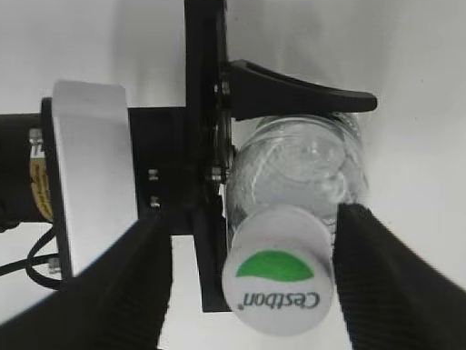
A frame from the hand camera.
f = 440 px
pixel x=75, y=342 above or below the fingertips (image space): Below.
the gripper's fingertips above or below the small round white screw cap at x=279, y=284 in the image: Above.
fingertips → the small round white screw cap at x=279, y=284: 1.5 cm.
